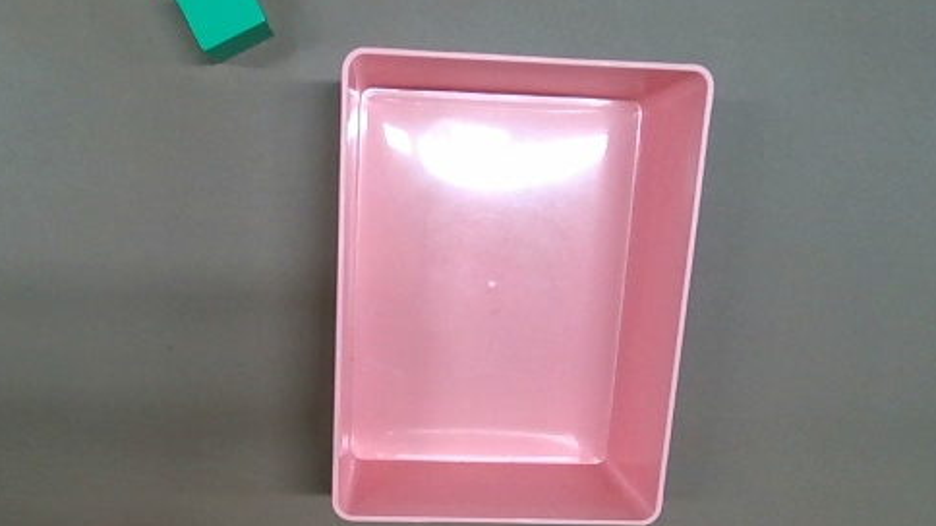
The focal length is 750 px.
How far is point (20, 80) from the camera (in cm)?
55.7
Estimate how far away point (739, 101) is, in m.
0.579
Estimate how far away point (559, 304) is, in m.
0.611
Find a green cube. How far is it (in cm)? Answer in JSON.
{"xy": [219, 2], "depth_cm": 50.6}
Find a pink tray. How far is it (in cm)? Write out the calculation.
Location: (519, 192)
Endpoints: (340, 283), (686, 291)
Apparent size = sqrt((686 - 340)^2 + (291 - 283)^2) = 346 px
Actual size ≈ 25.8 cm
Depth = focal length * actual size / apparent size = 750 * 25.8 / 346 = 55.9 cm
